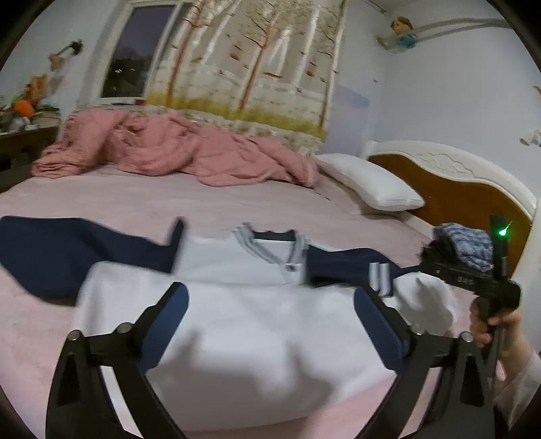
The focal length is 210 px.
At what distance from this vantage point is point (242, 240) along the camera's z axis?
46.2 cm

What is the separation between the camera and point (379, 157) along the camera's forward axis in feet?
4.363

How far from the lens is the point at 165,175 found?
0.838 metres

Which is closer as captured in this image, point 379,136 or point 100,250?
point 100,250

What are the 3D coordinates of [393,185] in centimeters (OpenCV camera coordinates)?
(62.5, -20.0, 89.3)

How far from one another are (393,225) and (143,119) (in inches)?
54.47

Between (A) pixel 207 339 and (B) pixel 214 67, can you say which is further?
(B) pixel 214 67

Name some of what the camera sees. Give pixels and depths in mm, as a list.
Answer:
- white shirt [236, 324]: 213 mm

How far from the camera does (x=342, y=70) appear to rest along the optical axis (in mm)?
1197

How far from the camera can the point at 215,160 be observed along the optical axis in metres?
0.953

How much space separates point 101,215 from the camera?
1.260ft

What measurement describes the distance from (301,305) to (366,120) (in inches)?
67.65

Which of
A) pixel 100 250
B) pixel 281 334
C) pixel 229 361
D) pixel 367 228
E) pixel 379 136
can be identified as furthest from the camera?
pixel 379 136

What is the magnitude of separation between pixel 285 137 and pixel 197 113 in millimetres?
590

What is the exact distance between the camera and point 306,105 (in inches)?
45.75

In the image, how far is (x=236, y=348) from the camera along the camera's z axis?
0.193 metres

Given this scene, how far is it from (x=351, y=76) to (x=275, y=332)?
177.7 centimetres

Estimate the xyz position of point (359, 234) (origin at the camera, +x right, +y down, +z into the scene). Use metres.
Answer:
(0.320, 0.033, 0.689)
